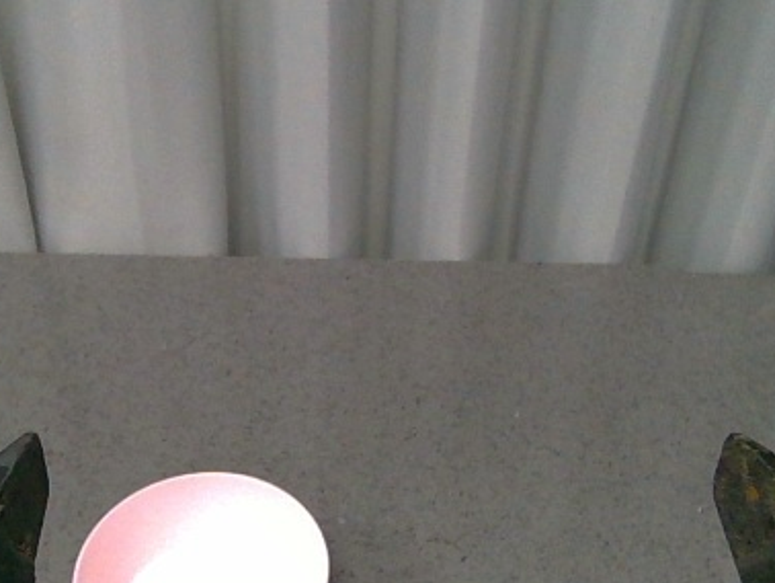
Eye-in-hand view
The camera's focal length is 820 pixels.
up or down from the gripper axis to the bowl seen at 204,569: down
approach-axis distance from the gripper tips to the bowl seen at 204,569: 227 mm
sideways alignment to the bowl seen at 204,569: 60 mm left
